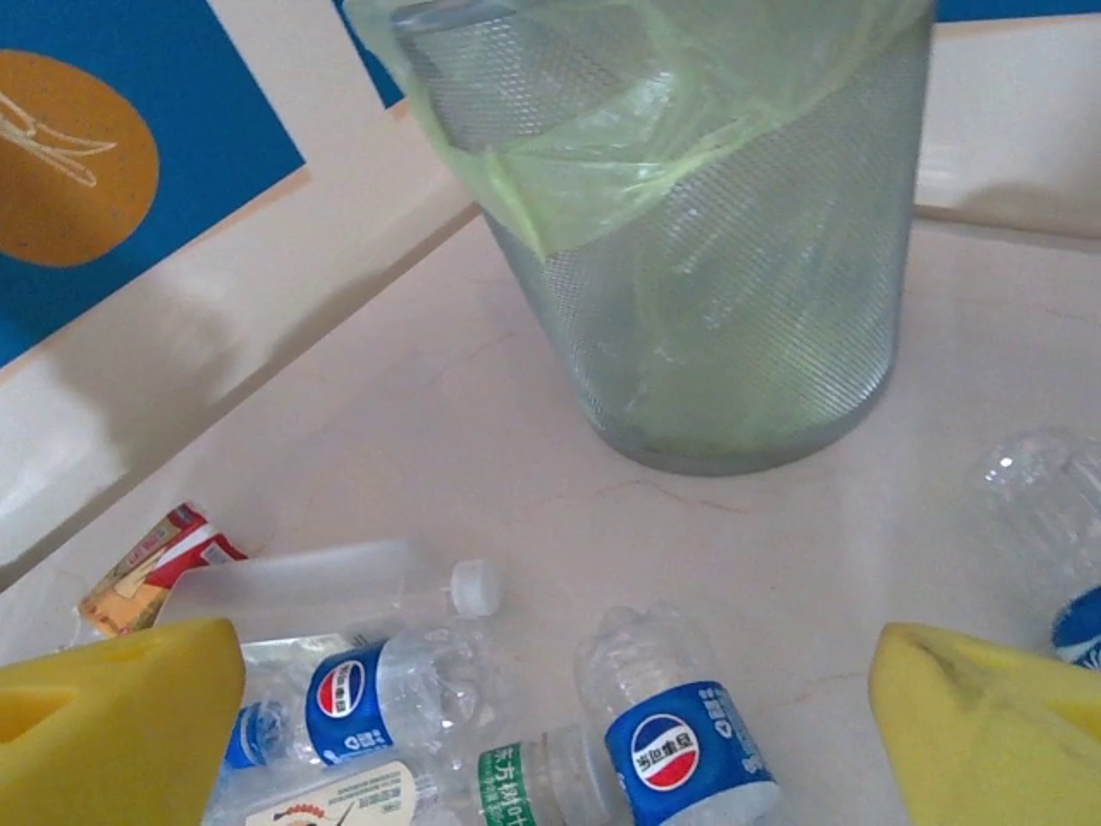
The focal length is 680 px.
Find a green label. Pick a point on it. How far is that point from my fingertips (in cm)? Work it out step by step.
Where the fingertips would meet: pixel (557, 654), depth ≈ 9.4 cm
Green label: pixel (499, 801), depth ≈ 27.1 cm
Ahead = object depth − fingertip depth = 27.1 − 9.4 = 17.7 cm
Right of the fingertips ≈ -2.1 cm
Down from the fingertips ≈ 12.3 cm
Straight-line distance = √(ahead² + right² + down²) = √(17.7² + (-2.1)² + 12.3²) = 21.7 cm
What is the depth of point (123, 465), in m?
0.658
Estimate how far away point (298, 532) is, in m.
0.492
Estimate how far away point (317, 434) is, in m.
0.571
